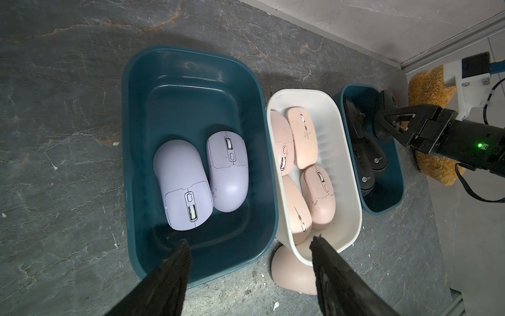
Q: How far does the mouse at <177, 166> extend at its longest in centimetres?
A: approximately 11.0 cm
Q: What's the distance from my viewpoint to the mouse at <177, 166> in centimetres?
A: approximately 21.6 cm
